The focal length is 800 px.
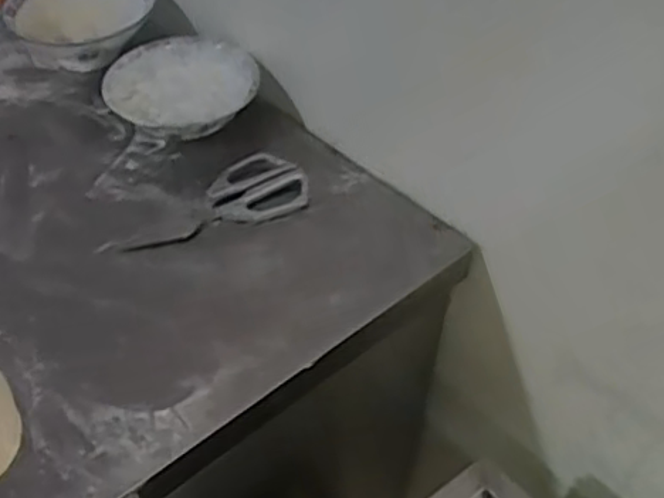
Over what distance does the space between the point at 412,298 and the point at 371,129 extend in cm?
59.0

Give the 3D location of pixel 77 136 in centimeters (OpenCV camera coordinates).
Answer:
(-30.2, -13.3, 93.4)

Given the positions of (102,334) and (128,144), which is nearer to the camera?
(102,334)

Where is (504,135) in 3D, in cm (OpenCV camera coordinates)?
(27.7, -18.3, 139.0)

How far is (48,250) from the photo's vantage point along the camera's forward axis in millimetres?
807

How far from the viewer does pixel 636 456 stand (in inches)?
32.40

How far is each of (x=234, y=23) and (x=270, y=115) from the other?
0.284 meters

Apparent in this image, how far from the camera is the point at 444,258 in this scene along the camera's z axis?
83.1 cm

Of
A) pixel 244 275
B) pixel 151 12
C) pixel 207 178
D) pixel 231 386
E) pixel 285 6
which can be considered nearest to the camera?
pixel 231 386

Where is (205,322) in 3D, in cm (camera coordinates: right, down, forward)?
(-12.1, 7.0, 75.1)

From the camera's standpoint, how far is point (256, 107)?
3.057 feet

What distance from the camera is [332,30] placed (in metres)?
1.224

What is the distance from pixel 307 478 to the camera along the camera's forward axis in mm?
1082

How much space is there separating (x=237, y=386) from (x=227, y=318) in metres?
0.079

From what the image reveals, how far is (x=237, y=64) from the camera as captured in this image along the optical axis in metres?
0.963

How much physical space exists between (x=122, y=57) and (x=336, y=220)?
1.064 ft

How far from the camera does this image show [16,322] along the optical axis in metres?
0.759

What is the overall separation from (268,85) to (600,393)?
514mm

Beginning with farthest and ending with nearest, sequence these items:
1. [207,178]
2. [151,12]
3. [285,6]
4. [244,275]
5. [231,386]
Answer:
[285,6] → [151,12] → [207,178] → [244,275] → [231,386]

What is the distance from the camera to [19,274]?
785 millimetres

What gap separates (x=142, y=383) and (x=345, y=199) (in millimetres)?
310

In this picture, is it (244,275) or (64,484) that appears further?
(244,275)

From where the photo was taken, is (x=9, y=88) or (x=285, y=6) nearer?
(x=9, y=88)
